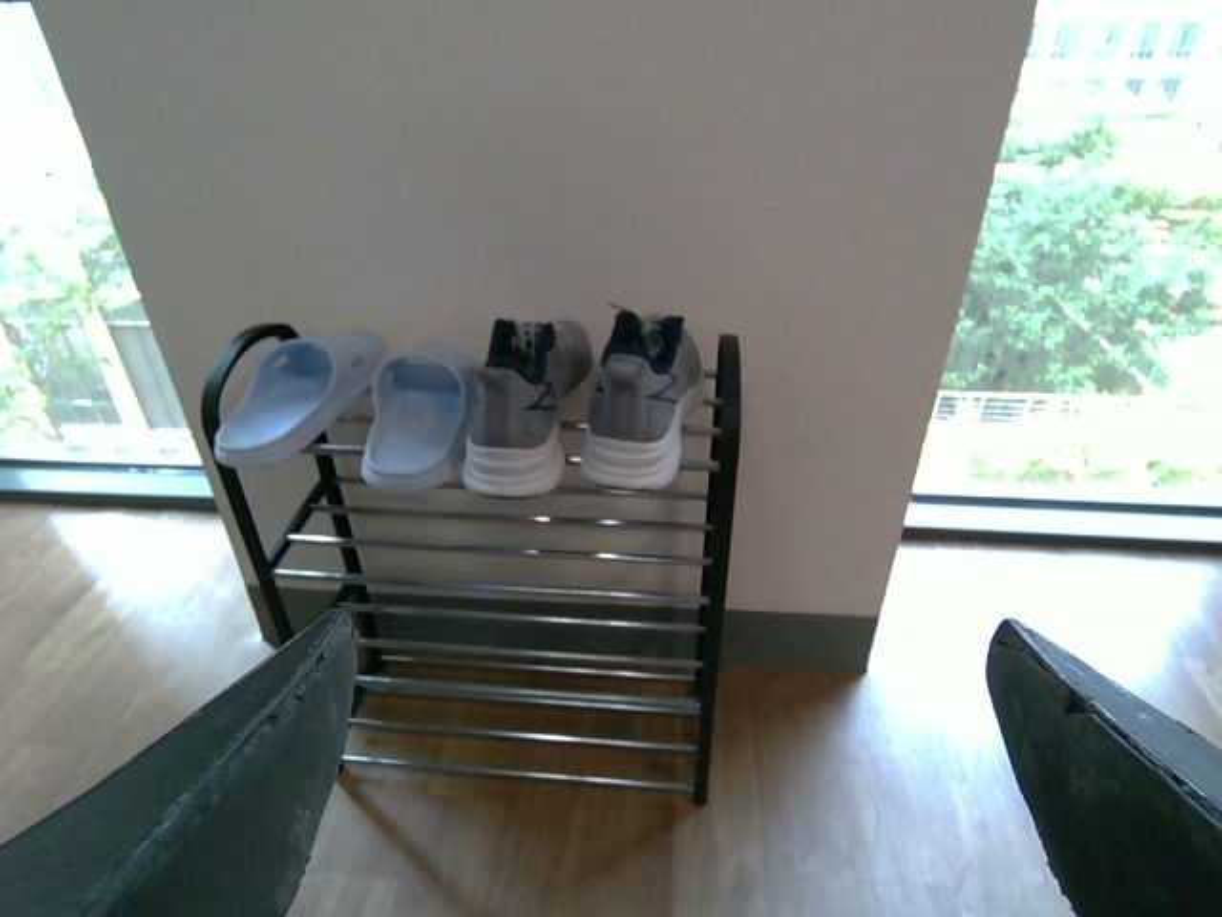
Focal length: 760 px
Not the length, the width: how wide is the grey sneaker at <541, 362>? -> 69mm
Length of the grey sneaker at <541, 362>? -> 156mm
